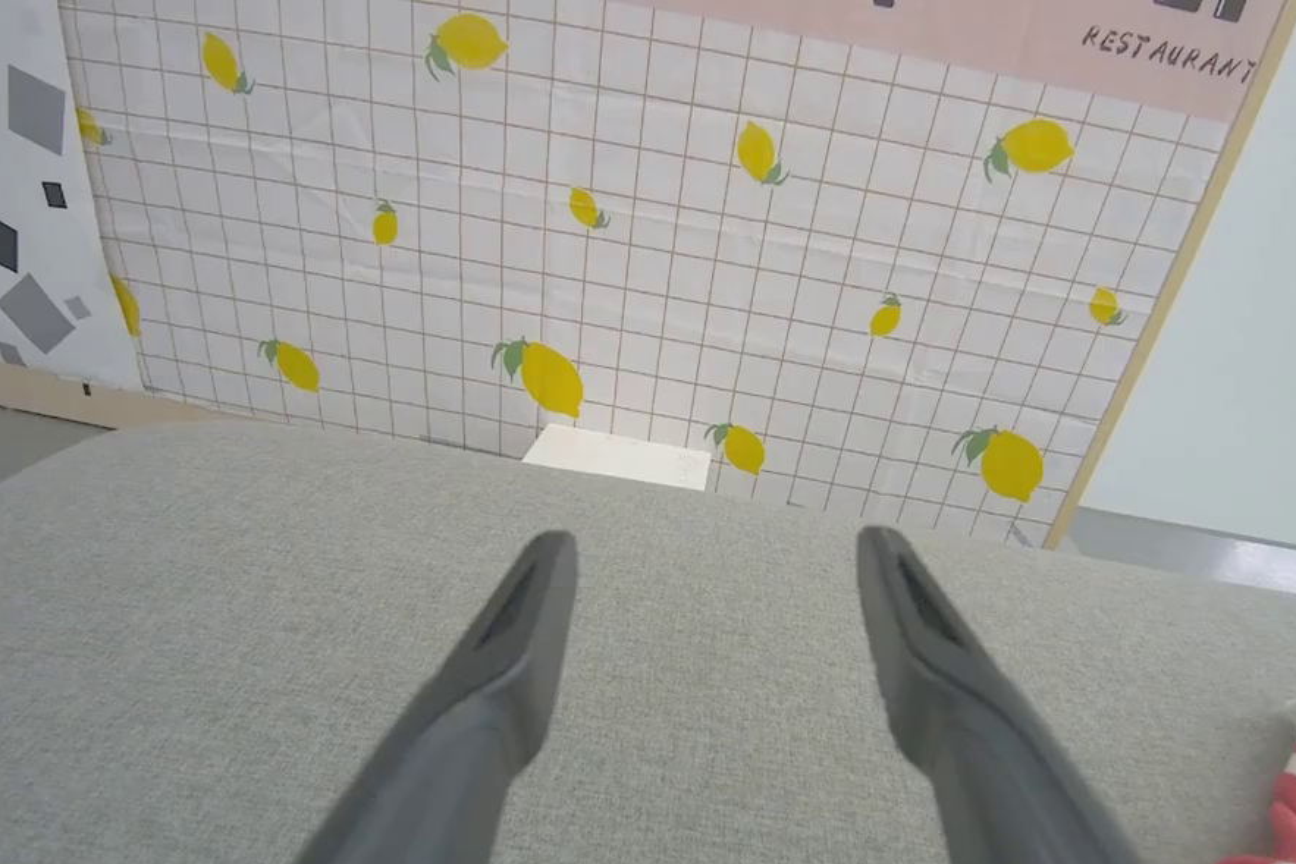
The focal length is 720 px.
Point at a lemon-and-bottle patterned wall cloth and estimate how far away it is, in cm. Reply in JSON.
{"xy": [766, 229], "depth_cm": 78.6}
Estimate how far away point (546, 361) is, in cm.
88.9
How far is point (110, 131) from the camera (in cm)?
79.3
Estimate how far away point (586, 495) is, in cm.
38.8
